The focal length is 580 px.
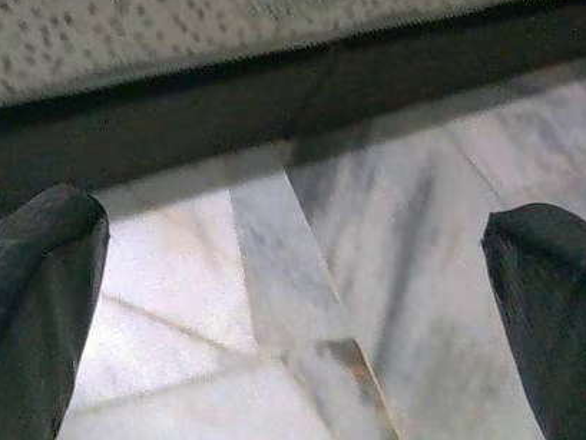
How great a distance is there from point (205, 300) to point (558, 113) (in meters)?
0.663

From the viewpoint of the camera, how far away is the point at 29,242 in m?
0.069

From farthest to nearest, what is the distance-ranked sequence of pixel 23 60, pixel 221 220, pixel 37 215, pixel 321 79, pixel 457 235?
1. pixel 457 235
2. pixel 221 220
3. pixel 321 79
4. pixel 23 60
5. pixel 37 215

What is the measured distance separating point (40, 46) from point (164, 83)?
0.437ft

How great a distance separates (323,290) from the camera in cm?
72.5

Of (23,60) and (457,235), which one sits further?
(457,235)

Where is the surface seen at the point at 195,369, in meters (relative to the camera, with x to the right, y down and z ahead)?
(-0.105, 0.160, 0.632)

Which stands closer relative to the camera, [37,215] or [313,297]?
[37,215]

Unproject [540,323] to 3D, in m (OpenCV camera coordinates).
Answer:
(0.035, 0.015, 0.087)

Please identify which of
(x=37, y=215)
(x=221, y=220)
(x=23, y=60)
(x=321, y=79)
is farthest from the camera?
(x=221, y=220)

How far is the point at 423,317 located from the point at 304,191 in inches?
8.62

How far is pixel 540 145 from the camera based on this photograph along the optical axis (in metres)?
0.934

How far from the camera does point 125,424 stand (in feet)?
1.924

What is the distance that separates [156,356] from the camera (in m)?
0.622

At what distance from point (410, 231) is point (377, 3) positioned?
1.130 ft

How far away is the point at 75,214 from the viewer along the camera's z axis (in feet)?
0.278

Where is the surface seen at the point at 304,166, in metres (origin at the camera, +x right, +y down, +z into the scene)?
(0.015, -0.071, 0.784)

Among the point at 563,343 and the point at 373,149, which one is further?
the point at 373,149

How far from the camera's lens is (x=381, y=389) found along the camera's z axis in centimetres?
70.2

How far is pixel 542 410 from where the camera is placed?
89 millimetres

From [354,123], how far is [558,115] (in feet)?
1.203

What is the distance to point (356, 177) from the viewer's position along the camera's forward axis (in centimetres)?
80.6

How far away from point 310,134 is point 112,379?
408 millimetres
